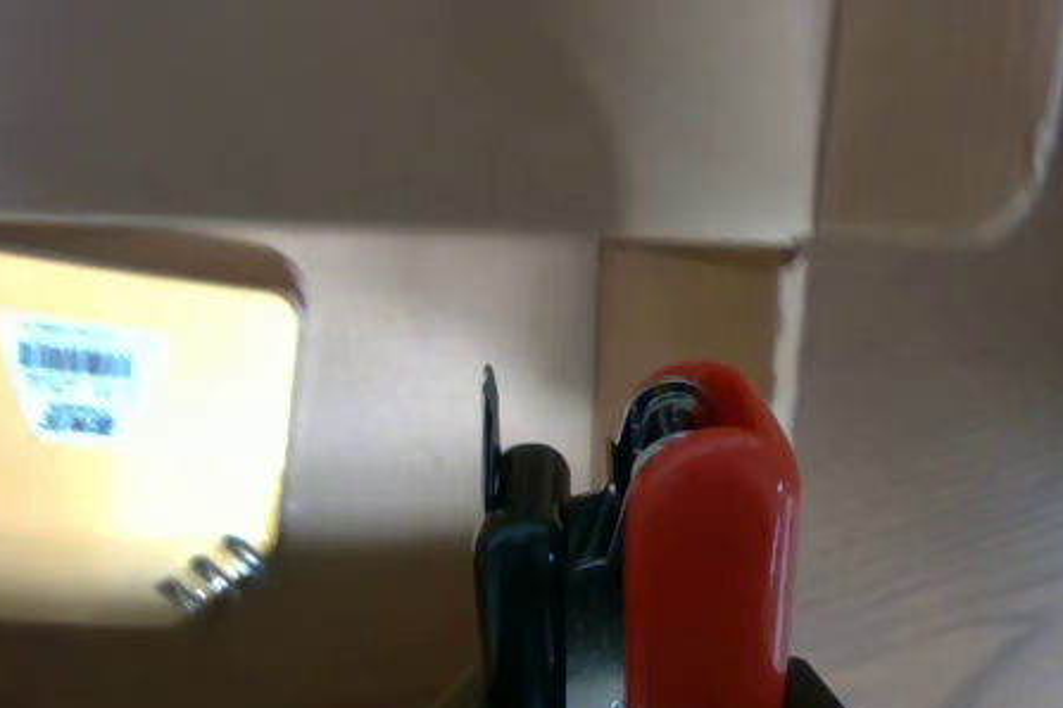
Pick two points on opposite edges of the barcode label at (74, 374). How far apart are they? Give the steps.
Real size ≈ 2.6 cm
Opposite edges: (67, 440), (80, 322)
Apparent size = √((80 - 67)² + (440 - 322)²) = 119 px
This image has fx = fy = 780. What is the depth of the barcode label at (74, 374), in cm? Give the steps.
Depth = focal length · real size / apparent size = 780 · 2.6 / 119 = 17.0 cm
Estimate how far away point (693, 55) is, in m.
0.197
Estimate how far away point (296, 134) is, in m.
0.175
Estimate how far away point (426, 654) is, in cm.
21.3
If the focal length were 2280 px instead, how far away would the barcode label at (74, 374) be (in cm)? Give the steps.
Depth = focal length · real size / apparent size = 2280 · 2.6 / 119 = 49.8 cm
